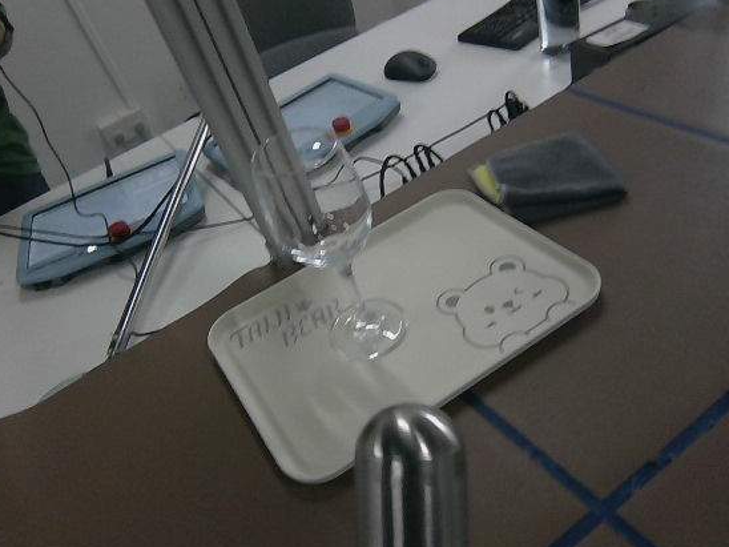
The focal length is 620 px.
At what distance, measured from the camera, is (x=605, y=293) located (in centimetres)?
51.4

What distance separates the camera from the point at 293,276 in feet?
2.045

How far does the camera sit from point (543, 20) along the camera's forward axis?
105.0 cm

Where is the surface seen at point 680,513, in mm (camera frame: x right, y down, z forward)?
(194, 147, 376)

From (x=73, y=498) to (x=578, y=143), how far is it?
584 mm

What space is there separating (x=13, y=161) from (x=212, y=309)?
1.009 meters

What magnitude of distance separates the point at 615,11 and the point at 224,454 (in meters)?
1.053

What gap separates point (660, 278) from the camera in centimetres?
51.1

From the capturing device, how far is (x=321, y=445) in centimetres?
47.3

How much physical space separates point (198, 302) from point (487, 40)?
29.75 inches

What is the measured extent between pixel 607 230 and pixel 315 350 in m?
0.287

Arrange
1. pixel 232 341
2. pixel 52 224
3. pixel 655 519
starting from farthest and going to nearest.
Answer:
pixel 52 224
pixel 232 341
pixel 655 519

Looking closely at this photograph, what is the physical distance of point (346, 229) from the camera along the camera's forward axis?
17.51 inches

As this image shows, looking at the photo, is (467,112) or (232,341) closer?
(232,341)

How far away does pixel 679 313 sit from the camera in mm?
481

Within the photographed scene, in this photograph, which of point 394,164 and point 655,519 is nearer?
point 655,519

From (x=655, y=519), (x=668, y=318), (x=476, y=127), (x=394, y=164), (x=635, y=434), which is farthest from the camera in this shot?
(x=476, y=127)

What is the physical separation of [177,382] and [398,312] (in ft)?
0.695

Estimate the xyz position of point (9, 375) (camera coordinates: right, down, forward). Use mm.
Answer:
(-462, 134, 806)

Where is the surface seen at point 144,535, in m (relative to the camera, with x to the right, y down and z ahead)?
(-0.163, 0.195, 0.457)

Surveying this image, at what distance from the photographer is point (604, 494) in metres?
0.396

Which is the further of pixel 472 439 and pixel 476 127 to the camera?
pixel 476 127

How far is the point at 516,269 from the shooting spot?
55.8 cm
